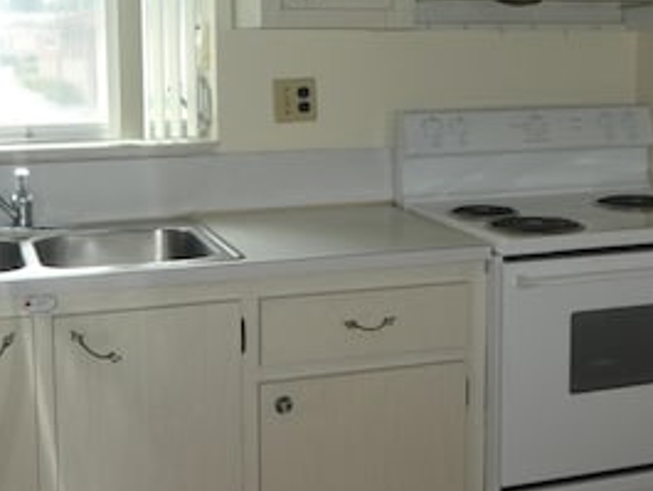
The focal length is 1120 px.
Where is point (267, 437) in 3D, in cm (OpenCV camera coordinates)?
(-13, 41, 245)

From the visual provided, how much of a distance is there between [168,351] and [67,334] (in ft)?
0.68

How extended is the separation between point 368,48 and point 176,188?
2.15ft

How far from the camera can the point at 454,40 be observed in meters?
3.13

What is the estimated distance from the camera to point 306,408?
247 cm

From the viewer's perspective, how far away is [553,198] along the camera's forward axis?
313 centimetres

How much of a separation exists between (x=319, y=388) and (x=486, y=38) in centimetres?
123

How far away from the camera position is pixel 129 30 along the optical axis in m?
2.89

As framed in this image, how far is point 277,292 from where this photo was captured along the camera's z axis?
2.40 meters

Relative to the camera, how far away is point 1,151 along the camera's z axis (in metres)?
2.74

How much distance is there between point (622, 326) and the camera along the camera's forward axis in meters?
2.60

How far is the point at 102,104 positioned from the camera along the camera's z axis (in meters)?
2.92

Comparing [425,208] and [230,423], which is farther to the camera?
[425,208]

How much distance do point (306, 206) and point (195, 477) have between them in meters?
0.89

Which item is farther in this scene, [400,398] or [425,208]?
[425,208]

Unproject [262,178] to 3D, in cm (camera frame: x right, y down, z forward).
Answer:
(-17, -18, 299)

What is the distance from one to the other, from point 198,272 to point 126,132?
0.75 metres

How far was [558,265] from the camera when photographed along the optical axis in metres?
2.52

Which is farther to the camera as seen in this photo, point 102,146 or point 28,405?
point 102,146

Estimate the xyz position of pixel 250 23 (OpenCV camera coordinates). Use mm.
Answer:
(-189, -552, 2755)

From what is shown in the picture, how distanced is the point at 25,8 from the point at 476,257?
4.23 feet
